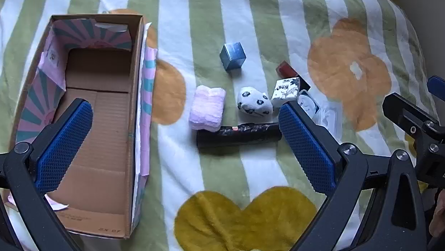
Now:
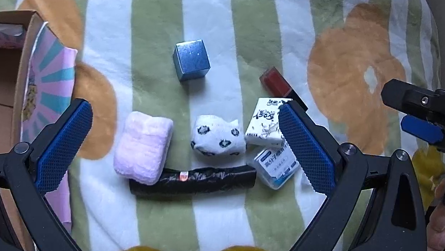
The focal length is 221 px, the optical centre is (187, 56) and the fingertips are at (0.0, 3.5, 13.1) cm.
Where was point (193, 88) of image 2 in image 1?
[234, 74]
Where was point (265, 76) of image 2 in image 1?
[279, 66]
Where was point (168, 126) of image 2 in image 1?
[224, 93]
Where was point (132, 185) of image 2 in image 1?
[198, 139]
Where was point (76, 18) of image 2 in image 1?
[150, 32]
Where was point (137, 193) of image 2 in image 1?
[201, 146]
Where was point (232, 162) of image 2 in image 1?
[264, 120]
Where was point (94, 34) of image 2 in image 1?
[165, 41]
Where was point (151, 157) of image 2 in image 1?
[216, 109]
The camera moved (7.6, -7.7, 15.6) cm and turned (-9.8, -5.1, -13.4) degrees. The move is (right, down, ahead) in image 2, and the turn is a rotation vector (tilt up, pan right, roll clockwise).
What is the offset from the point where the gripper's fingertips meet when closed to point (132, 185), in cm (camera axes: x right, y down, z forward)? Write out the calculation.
Match in image 1: (198, 139)
Lens distortion: too large to triangulate
Depth ≈ 21.3 cm
Right of the camera ≈ -6.2 cm
Down from the camera ≈ 14.6 cm
From the fingertips = (right, down, depth) - fingertips = (-6.2, 14.6, 21.3) - (0.0, 3.5, 13.1) = (-6.2, 11.1, 8.2) cm
Between the fingers? no
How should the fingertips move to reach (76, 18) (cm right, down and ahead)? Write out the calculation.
Match in image 1: (150, 32)
Lens distortion: too large to triangulate
Depth ≈ 29.2 cm
Right of the camera ≈ -16.3 cm
Down from the camera ≈ -5.5 cm
From the fingertips = (right, down, depth) - fingertips = (-16.3, -5.5, 29.2) - (0.0, 3.5, 13.1) = (-16.3, -9.0, 16.1) cm
Between the fingers? no
